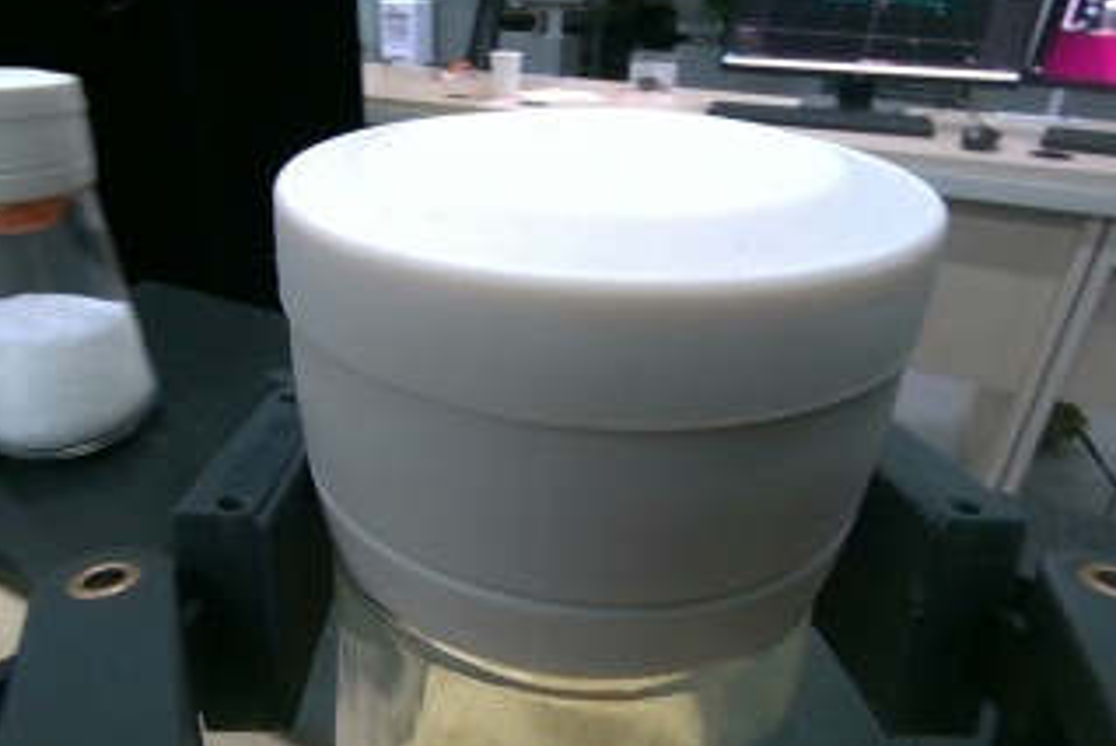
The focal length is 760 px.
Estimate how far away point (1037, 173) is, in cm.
127.4
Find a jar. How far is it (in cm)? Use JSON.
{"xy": [606, 464], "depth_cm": 4.9}
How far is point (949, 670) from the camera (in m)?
0.07
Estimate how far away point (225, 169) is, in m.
1.20
